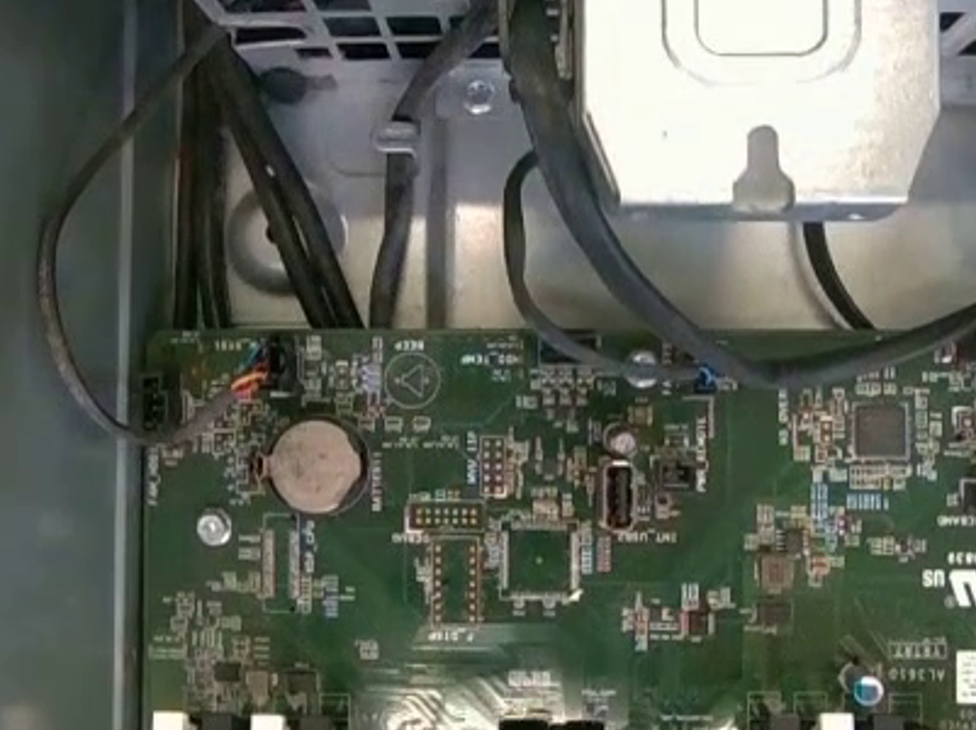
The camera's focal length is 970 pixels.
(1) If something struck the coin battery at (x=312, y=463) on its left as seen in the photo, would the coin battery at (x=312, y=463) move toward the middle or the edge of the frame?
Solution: the middle
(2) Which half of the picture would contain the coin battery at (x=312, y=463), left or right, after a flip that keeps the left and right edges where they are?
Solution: left
